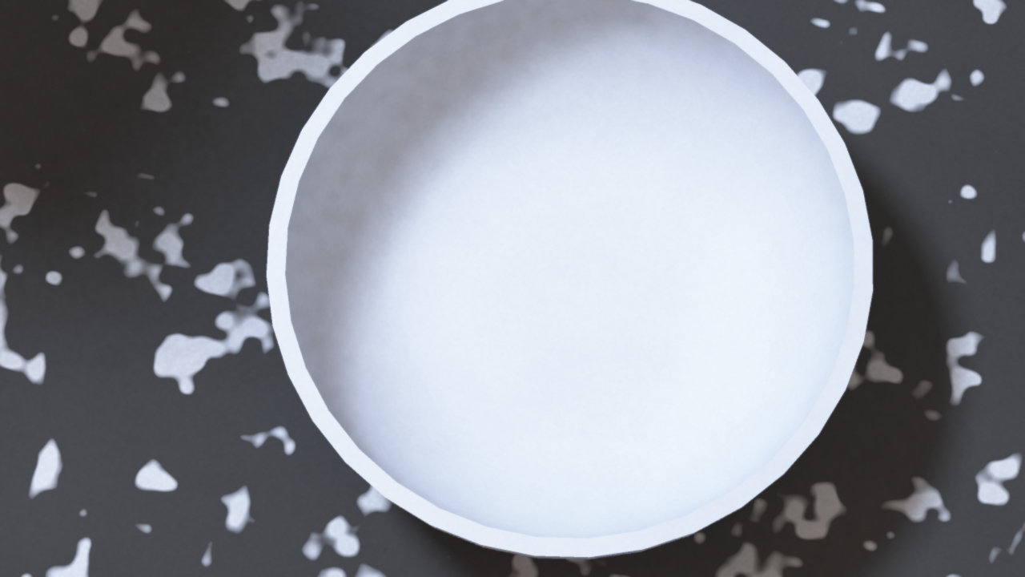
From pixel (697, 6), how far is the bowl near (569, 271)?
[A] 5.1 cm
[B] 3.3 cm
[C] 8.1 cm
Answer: [A]
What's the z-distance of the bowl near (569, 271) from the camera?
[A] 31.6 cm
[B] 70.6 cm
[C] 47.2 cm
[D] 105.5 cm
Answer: [C]
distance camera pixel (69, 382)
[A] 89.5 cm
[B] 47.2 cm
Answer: [B]
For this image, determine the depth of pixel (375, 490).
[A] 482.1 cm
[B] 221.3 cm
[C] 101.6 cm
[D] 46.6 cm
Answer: [D]
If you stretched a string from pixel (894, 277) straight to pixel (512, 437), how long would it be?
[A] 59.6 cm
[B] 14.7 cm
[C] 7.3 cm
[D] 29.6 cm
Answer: [C]
